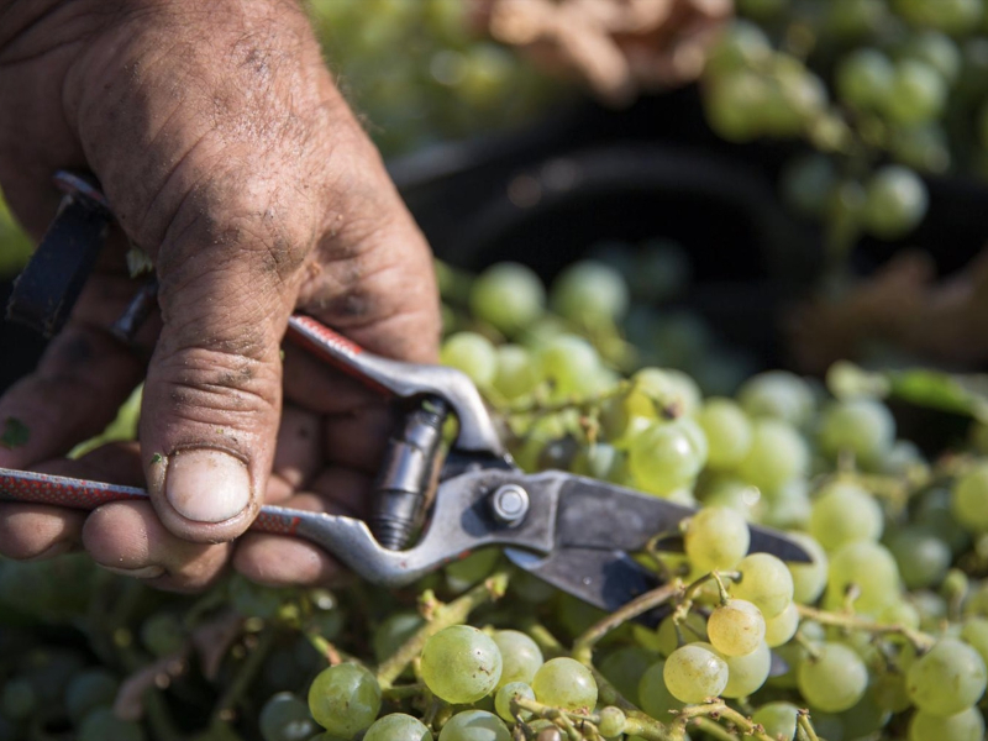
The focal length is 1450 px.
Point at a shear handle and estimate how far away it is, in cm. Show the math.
Location: (405, 380)
Edges: (289, 321), (504, 450)
Apparent span = sqrt((504 - 289)**2 + (450 - 321)**2) = 251 px
Physical span ~ 5.2 cm
Depth = focal length * physical span / apparent span = 1450 * 5.2 / 251 = 30.0 cm
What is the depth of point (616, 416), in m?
0.314
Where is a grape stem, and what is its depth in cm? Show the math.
Location: (867, 626)
Edges: (797, 609), (935, 642)
Apparent span = sqrt((935 - 797)**2 + (642 - 609)**2) = 142 px
Physical span ~ 2.9 cm
Depth = focal length * physical span / apparent span = 1450 * 2.9 / 142 = 29.6 cm
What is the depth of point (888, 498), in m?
0.351
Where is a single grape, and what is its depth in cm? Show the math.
Location: (461, 665)
Edges: (422, 655), (500, 673)
Apparent span = sqrt((500 - 422)**2 + (673 - 655)**2) = 80 px
Physical span ~ 1.5 cm
Depth = focal length * physical span / apparent span = 1450 * 1.5 / 80 = 27.2 cm
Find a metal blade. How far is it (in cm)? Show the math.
Location: (641, 520)
Edges: (560, 508), (809, 555)
Apparent span = sqrt((809 - 560)**2 + (555 - 508)**2) = 253 px
Physical span ~ 5.2 cm
Depth = focal length * physical span / apparent span = 1450 * 5.2 / 253 = 29.8 cm
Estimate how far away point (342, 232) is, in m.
0.298
